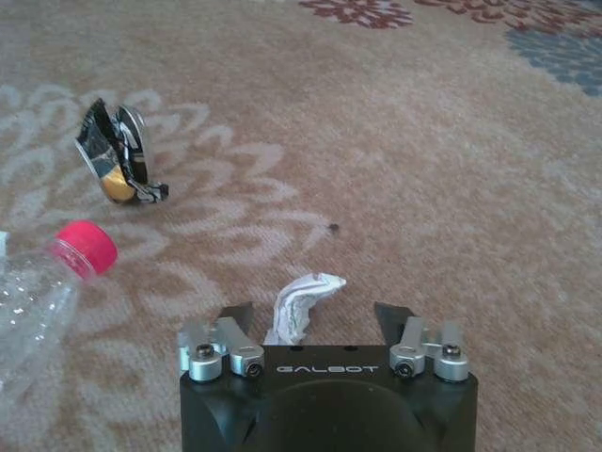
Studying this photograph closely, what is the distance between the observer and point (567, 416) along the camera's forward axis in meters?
0.200

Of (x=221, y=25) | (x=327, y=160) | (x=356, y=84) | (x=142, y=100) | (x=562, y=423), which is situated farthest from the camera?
(x=221, y=25)

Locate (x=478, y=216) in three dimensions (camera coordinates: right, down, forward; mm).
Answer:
(152, -10, 308)

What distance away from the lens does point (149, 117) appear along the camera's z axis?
351 mm

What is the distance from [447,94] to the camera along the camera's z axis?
46.0 cm

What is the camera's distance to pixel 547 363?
0.726 ft

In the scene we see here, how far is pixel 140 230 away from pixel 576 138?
0.472 metres

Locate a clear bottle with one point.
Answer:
[33,297]

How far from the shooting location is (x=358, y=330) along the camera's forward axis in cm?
22.3

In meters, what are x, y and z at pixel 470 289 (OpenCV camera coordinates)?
(0.120, 0.042, 0.254)

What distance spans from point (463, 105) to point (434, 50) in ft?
0.555

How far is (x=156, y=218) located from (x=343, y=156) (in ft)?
0.573

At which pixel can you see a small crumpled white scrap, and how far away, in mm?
(301, 305), 220 mm

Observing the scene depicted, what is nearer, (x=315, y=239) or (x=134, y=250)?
(x=134, y=250)

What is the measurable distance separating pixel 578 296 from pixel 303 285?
20.0 cm

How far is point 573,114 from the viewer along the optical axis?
463 mm

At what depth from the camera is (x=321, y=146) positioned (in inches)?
13.81

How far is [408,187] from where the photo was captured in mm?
323

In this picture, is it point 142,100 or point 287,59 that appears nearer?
point 142,100
